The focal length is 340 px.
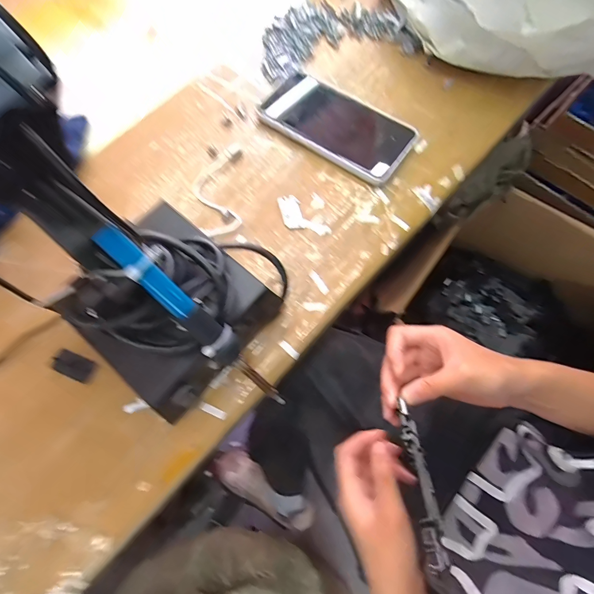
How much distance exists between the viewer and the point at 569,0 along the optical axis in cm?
28.6

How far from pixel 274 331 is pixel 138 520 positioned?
18.0cm

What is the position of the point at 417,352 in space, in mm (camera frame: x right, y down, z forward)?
(108, 49, 308)

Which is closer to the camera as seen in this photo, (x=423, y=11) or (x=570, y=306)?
(x=423, y=11)

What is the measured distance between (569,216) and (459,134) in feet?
1.976

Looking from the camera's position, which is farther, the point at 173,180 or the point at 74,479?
the point at 173,180

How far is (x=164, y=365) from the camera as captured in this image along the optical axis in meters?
0.267

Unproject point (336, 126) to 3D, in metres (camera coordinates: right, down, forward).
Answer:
(0.042, -0.182, 0.366)

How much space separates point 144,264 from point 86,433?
0.601 ft

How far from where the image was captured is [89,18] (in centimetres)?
44.7

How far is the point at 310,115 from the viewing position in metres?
0.382

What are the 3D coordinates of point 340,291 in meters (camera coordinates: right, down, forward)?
(0.040, -0.005, 0.318)

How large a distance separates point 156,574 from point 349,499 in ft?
1.198

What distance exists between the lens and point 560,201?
0.792 meters

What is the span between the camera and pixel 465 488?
0.364 m

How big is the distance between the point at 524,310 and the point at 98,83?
3.213 ft

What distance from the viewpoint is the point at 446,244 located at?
755mm

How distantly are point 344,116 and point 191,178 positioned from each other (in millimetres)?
176

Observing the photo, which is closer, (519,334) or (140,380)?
(140,380)

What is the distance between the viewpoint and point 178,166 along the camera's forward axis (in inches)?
14.53

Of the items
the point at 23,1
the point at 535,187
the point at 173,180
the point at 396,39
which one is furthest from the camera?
the point at 535,187

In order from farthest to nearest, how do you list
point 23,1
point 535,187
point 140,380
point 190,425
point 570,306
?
point 570,306 → point 535,187 → point 23,1 → point 190,425 → point 140,380

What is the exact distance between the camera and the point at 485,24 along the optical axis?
346 millimetres
